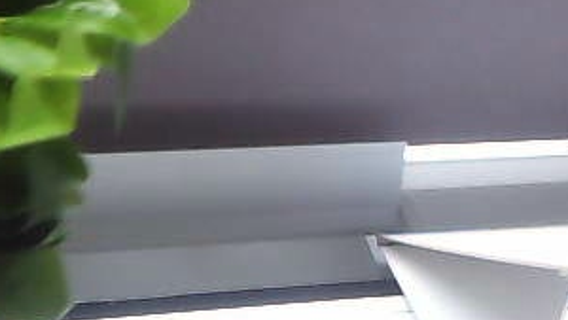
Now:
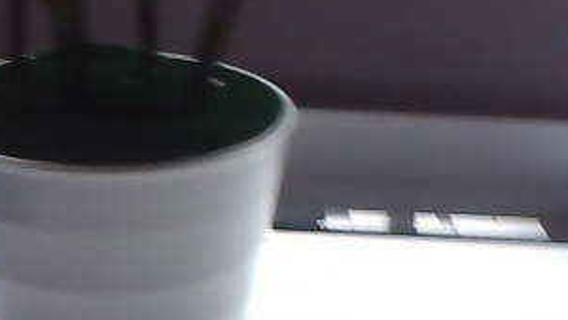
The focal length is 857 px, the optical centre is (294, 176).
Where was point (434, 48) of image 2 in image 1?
[204, 71]
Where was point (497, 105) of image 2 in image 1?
[278, 120]
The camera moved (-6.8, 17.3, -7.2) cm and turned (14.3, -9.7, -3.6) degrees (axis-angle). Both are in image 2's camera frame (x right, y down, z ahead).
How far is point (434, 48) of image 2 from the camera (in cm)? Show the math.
In image 1: (204, 71)
Lens distortion: small
With the camera's turn undone = (204, 71) rotated by (-14.3, 9.7, 3.6) degrees = (350, 286)
Parallax in y = 286 - 48 = 238 px
Pixels from centre = 286 - 176 = 110 px
Depth = (focal length × move down - pixels from centre × move ahead) / parallax = (857 × 17.3 - 110 × (-7.2)) / 238 = (14826.1 - (-792)) / 238 = 15618.1 / 238 = 65.6 cm
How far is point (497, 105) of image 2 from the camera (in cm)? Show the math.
In image 1: (278, 120)
Lens distortion: small
With the camera's turn undone = (278, 120) rotated by (-14.3, 9.7, 3.6) degrees = (422, 341)
Parallax in y = 341 - 105 = 236 px
Pixels from centre = 341 - 176 = 165 px
Depth = (focal length × move down - pixels from centre × move ahead) / parallax = (857 × 17.3 - 165 × (-7.2)) / 236 = (14826.1 - (-1188)) / 236 = 16014.1 / 236 = 67.9 cm
